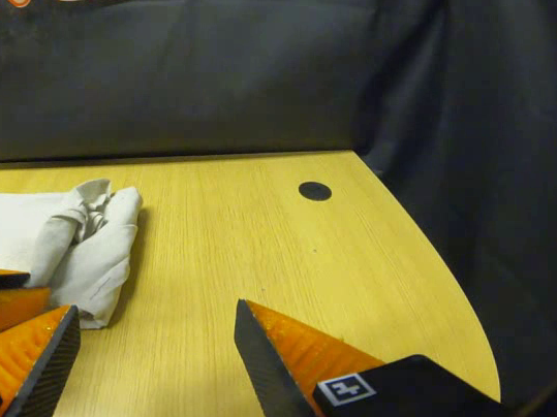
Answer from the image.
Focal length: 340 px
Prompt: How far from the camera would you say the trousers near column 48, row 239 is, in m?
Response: about 0.281 m

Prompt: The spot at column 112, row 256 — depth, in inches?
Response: about 13.1 in

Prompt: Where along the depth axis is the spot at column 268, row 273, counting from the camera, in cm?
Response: about 41.3 cm

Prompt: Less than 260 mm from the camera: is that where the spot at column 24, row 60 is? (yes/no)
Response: no

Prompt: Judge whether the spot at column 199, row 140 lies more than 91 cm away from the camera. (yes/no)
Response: no

